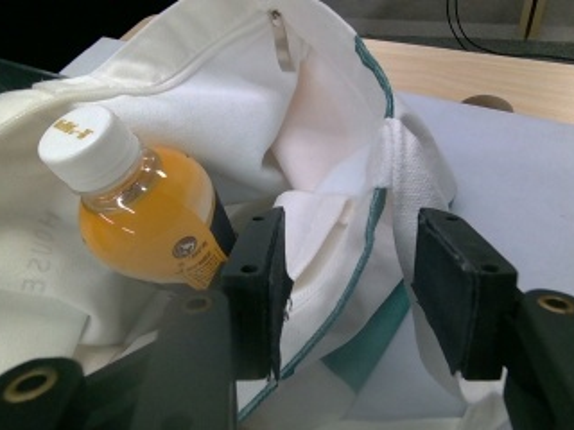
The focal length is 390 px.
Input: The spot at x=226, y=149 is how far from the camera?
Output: The spot at x=226, y=149 sits about 21.2 cm away.
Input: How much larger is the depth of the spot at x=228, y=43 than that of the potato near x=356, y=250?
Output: This image doesn't seem to have a potato in it.
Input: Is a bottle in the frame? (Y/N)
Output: Y
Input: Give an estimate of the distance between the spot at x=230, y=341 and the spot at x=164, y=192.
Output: Roughly 11.3 cm in a straight line.
